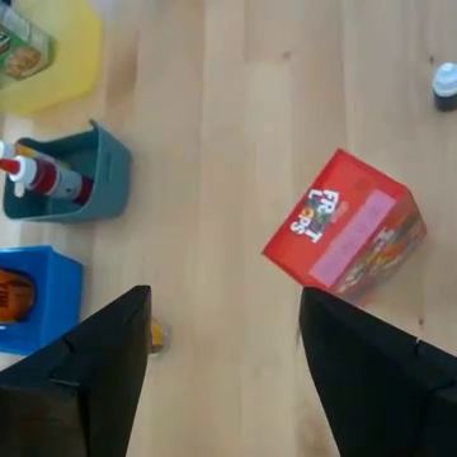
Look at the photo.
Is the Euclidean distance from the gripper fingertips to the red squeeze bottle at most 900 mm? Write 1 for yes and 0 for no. 1
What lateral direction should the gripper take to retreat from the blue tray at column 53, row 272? right
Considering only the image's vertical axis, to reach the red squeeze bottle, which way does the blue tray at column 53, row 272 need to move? up
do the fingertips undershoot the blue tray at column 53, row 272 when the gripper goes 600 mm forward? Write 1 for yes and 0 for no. 0
